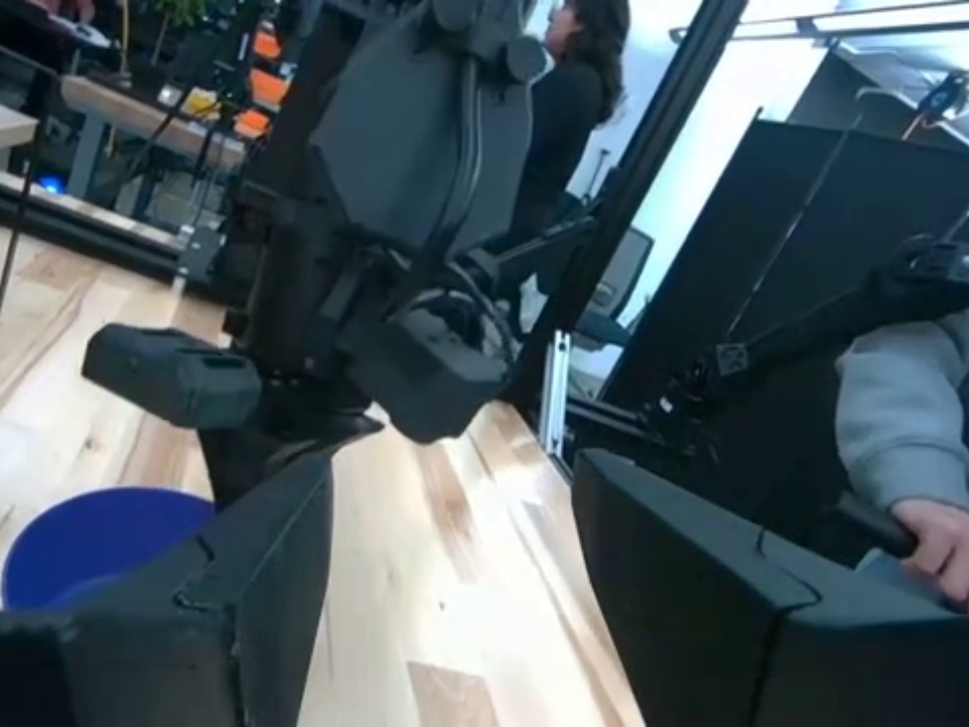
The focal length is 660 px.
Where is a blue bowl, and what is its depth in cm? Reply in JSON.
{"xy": [110, 528], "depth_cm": 29.9}
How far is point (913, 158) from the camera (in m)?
2.178
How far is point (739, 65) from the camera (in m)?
3.562
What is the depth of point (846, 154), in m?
2.407
